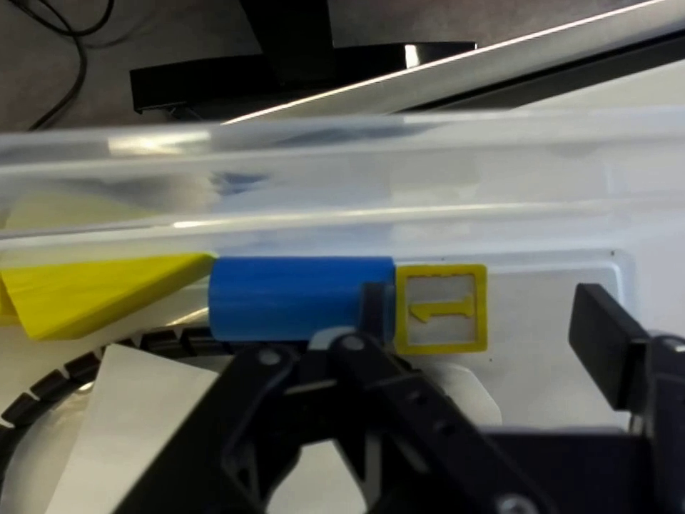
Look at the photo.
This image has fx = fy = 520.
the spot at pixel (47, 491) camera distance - 0.203 m.
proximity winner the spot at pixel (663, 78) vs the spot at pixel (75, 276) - The spot at pixel (75, 276).
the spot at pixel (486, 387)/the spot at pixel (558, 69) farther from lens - The spot at pixel (558, 69).
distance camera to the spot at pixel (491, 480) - 0.072 m.
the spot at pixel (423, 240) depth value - 0.203 m.
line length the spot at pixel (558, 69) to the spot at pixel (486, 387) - 0.163 m.
